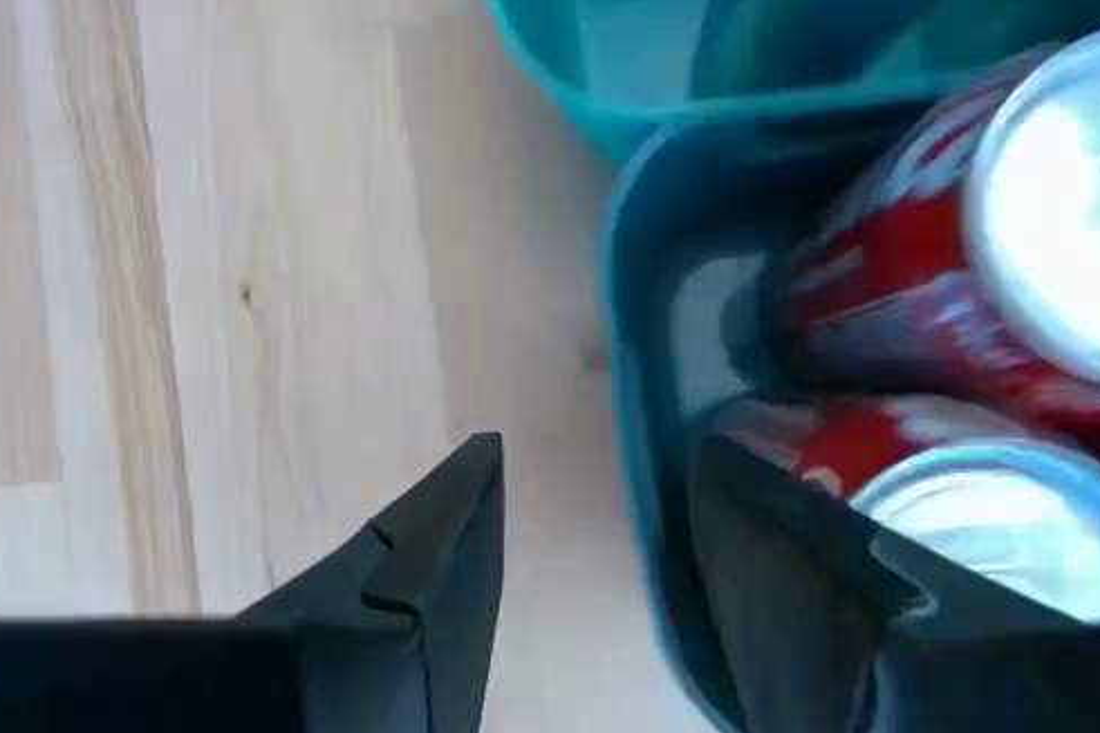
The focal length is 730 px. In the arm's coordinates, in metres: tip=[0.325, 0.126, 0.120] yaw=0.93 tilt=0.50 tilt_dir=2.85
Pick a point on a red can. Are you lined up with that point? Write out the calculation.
Red can: pixel (1024, 272)
Where the gripper would land: (641, 447)
Offset right in the picture ≈ 0.059 m
Offset up in the picture ≈ 0.029 m
Picture right, in the arm's axes = (cos(yaw), sin(yaw)) = (cos(0.93), sin(0.93)) = (0.598, 0.802)
Picture up, in the arm's axes = (-sin(yaw), cos(yaw)) = (-0.802, 0.598)
Move = offset right * picture right + offset up * picture up = 0.059 * (0.598, 0.802) + 0.029 * (-0.802, 0.598) = (0.012, 0.065) m
Goal = tip + move = (0.325, 0.126) + (0.012, 0.065) = (0.337, 0.191) m
Distance to move = sqrt(0.012^2 + 0.065^2) = 0.066 m
Lined up (within 0.02 m)? 0.066 >= 0.02, so no
